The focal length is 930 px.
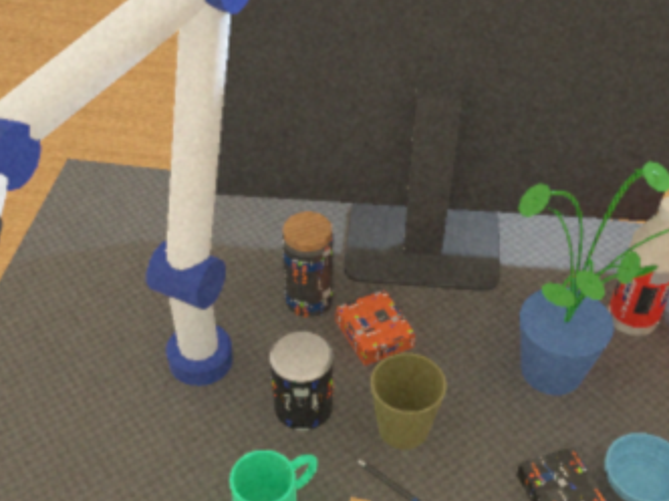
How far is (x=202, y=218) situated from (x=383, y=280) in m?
0.35

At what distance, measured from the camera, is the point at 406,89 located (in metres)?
1.16

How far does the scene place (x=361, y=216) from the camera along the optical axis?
4.541 ft

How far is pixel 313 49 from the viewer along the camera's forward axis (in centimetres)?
113.4

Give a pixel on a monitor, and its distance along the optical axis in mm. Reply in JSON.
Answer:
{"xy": [462, 87], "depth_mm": 1153}

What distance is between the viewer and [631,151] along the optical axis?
1.20 metres

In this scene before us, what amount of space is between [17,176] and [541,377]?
66.1 cm

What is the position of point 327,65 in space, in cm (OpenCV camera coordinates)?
(-0.9, -22.6, 114.8)

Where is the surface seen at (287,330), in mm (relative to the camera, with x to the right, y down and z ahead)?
(-64, 108, 1240)

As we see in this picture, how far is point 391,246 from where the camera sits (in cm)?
134.0

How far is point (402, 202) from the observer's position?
51.00 inches

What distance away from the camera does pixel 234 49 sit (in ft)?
3.75

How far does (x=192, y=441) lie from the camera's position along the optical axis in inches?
43.95

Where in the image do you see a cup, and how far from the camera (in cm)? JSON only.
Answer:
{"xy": [408, 393], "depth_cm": 113.1}

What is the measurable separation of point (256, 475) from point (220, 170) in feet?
1.46

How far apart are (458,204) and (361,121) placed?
7.48 inches
